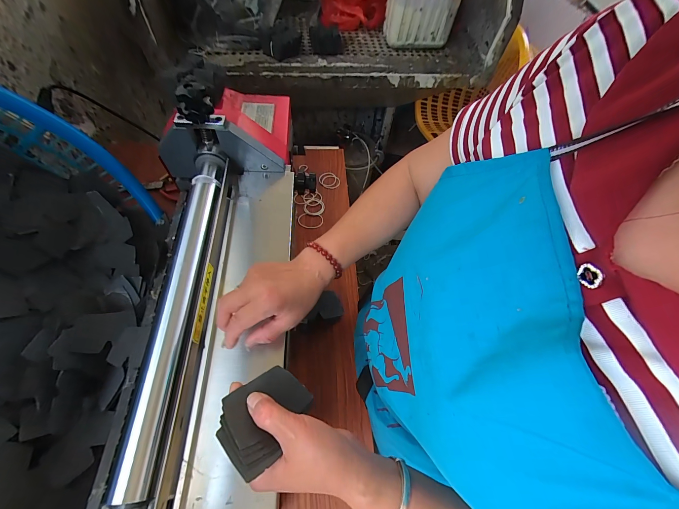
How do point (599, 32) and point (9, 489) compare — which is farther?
point (9, 489)

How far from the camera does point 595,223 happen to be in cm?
15.2

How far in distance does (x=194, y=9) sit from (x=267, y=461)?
3.504 ft

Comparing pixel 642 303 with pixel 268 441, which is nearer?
pixel 642 303

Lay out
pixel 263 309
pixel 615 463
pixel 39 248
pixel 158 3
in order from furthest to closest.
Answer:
pixel 158 3 > pixel 39 248 > pixel 263 309 > pixel 615 463

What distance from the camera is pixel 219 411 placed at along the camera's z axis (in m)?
0.33

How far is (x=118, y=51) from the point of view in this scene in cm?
78.9

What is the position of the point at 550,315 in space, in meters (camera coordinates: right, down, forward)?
(0.112, 0.032, 0.152)

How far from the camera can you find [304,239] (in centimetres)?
66.3

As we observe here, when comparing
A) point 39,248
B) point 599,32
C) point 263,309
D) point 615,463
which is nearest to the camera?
point 615,463

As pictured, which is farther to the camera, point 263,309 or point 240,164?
point 240,164

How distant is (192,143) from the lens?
448mm

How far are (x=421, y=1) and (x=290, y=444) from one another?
1.03 m

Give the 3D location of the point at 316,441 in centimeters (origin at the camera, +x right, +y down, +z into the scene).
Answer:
(-1.9, 15.1, 23.2)

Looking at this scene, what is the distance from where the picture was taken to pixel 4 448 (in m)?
0.34

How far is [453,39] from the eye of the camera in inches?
35.42

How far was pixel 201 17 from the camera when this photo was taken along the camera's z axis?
808 millimetres

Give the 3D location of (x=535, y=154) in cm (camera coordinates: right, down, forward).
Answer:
(12.8, -6.5, 18.6)

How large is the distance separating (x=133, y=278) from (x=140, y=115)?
0.78 m

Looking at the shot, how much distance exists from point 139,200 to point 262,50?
0.67m

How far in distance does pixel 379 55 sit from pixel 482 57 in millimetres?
304

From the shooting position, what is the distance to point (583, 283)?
5.87 inches

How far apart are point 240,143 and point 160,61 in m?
0.53
